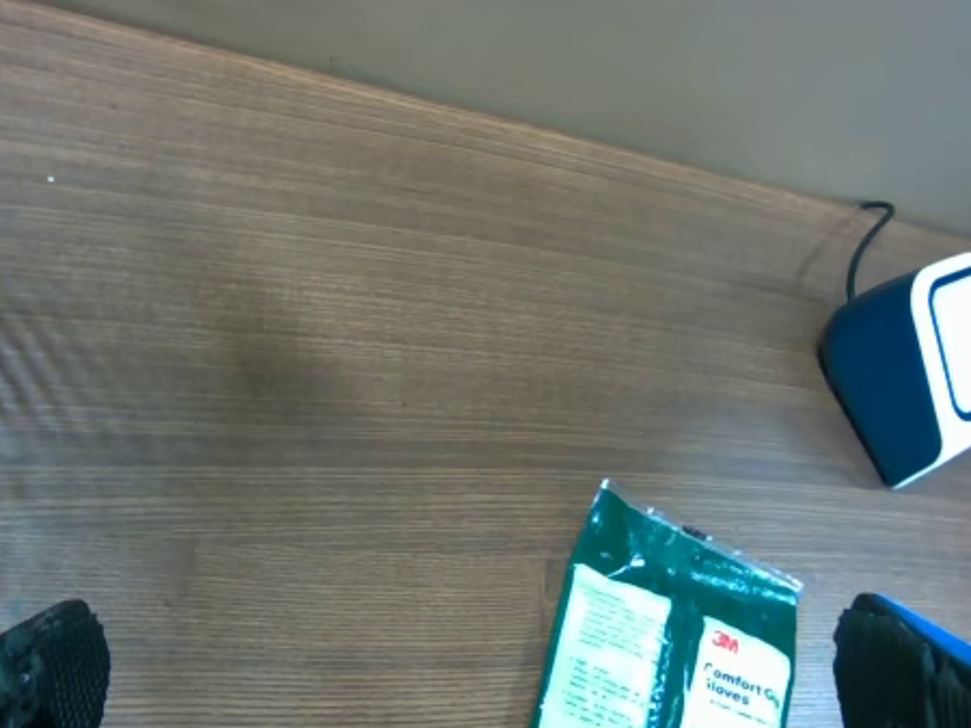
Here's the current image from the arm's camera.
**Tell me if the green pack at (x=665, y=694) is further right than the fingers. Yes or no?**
yes

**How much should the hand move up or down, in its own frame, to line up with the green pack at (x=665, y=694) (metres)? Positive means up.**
-0.204

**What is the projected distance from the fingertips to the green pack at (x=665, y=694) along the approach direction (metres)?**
0.165

